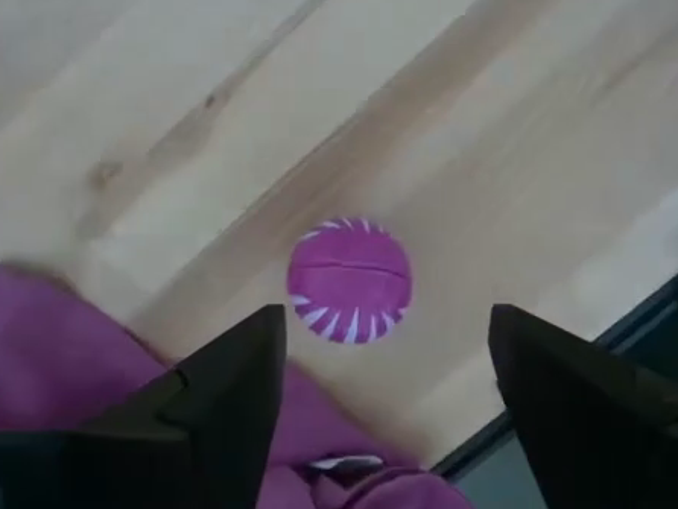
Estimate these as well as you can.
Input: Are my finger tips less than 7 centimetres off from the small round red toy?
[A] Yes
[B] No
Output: [B] No
